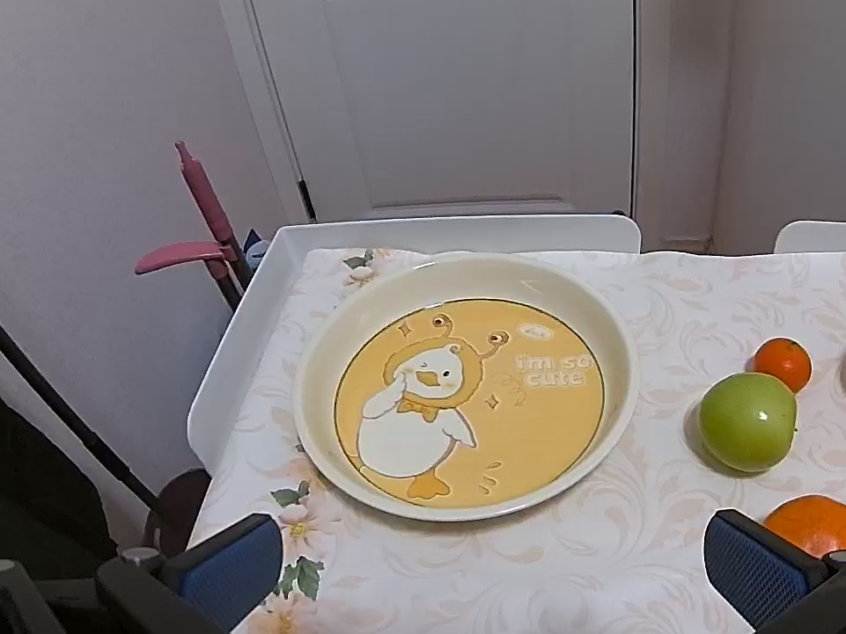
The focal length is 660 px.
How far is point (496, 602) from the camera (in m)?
0.313
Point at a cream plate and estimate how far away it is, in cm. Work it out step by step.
Location: (468, 386)
Edges: (302, 445), (626, 332)
Size in the image = √((626 - 302)² + (445 - 332)²) = 343 px
Physical size ≈ 19.7 cm
Depth = focal length · physical size / size in the image = 660 · 19.7 / 343 = 37.9 cm
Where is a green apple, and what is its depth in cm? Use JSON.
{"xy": [747, 411], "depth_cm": 32.4}
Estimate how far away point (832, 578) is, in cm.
8.8
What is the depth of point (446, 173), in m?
1.419
